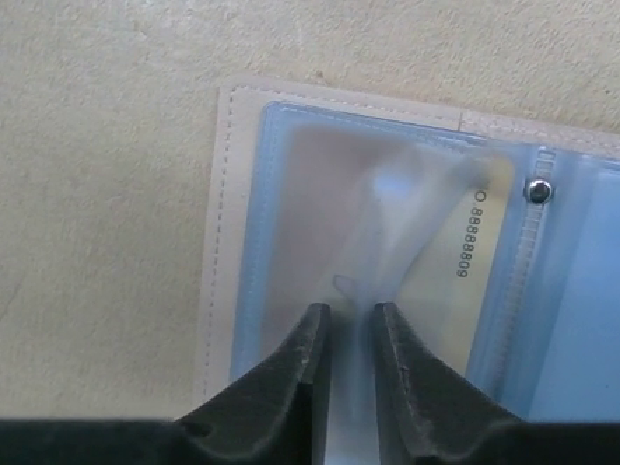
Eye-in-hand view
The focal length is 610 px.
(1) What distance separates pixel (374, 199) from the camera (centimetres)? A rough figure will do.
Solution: About 15 cm
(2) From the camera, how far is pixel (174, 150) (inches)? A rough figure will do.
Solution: About 6 in
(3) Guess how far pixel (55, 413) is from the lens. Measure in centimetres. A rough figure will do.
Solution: About 18 cm
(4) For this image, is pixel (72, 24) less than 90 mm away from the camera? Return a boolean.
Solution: False
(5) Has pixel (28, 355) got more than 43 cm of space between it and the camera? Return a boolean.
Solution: False
